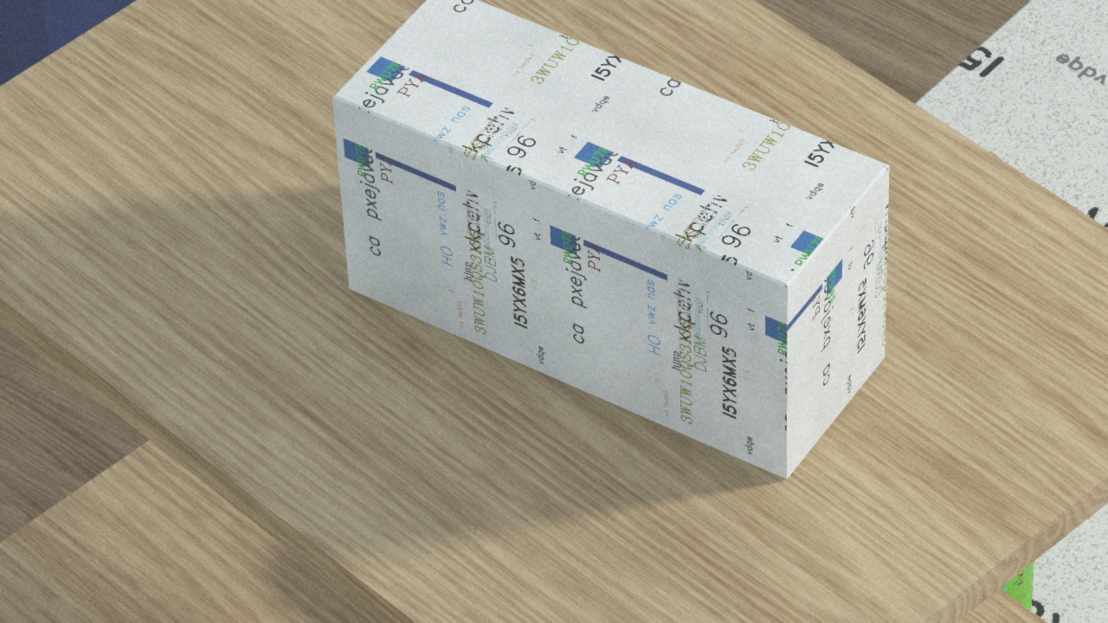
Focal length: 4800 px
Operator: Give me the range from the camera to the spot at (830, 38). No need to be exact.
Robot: 3.6 m.
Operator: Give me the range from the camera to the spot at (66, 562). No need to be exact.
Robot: 1.9 m.
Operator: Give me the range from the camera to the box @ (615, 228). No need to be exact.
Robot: 1.6 m.
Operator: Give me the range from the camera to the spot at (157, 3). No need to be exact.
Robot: 1.8 m.
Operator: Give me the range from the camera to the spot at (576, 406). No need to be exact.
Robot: 1.6 m.
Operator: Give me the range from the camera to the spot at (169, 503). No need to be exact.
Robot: 1.9 m.
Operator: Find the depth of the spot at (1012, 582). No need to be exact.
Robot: 2.1 m.
